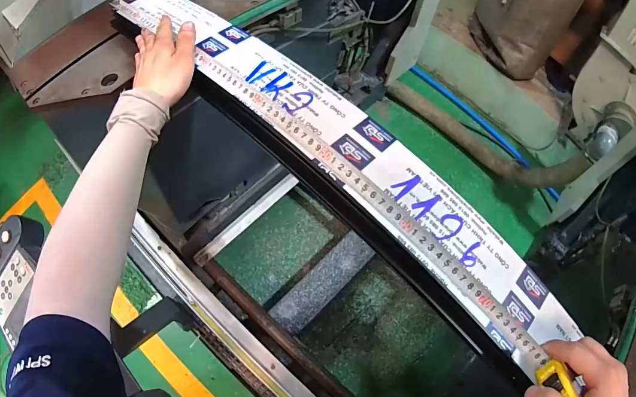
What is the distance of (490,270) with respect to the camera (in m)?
0.352

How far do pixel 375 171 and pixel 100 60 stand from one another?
1.601 ft

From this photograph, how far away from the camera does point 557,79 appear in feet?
6.926

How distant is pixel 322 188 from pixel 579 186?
1304 mm

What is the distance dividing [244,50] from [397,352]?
139.9cm

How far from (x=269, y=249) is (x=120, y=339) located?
0.961 meters

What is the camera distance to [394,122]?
2.104 meters

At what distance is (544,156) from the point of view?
2184 millimetres

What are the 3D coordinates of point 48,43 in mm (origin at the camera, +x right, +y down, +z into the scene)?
(-538, -354, 569)

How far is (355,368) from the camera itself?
141.5cm

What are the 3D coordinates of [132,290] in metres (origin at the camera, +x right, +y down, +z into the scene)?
(-0.834, 0.395, 1.471)

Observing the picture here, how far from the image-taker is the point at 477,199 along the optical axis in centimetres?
194.5

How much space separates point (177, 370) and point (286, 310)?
21.97 inches

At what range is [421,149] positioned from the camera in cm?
204.5

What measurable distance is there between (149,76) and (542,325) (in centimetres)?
51.5

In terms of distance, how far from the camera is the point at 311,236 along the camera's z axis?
169.4cm

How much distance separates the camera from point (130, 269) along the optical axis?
150.6cm

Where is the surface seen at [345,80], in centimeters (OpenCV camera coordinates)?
(9.9, -40.6, 121.4)
